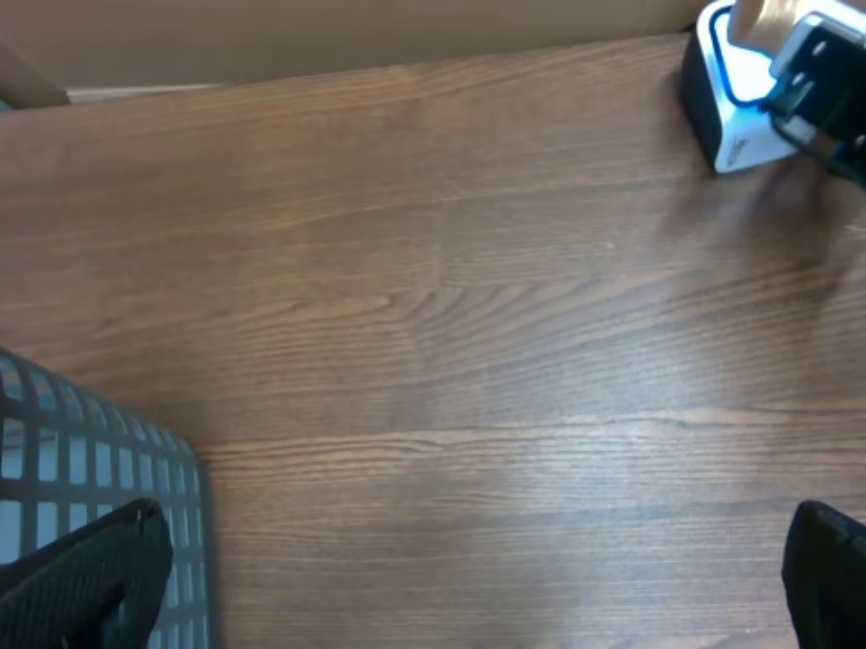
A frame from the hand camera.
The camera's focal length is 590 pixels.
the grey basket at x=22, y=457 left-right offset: left 20.7 centimeters
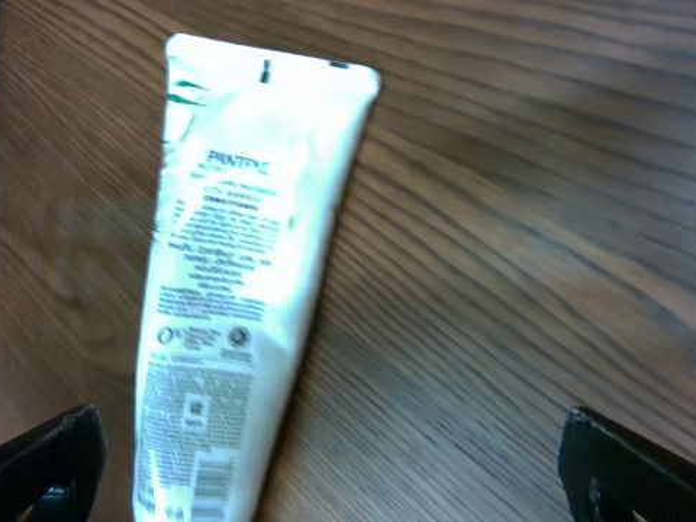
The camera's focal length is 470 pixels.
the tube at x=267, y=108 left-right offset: left 2.2 centimeters
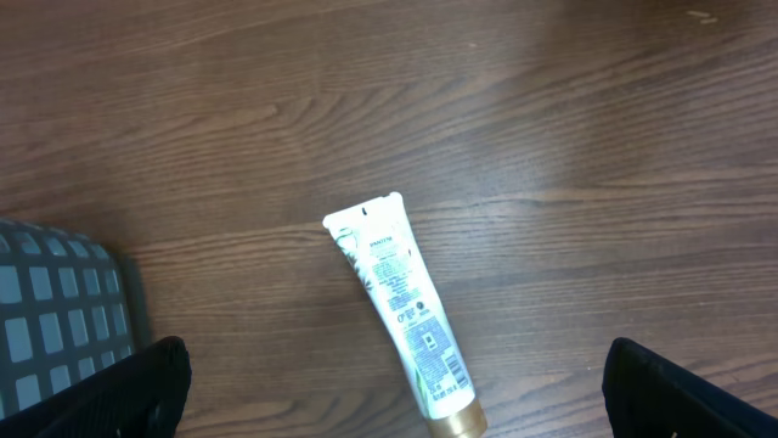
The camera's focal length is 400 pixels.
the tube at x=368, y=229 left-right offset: left 2.0 centimeters
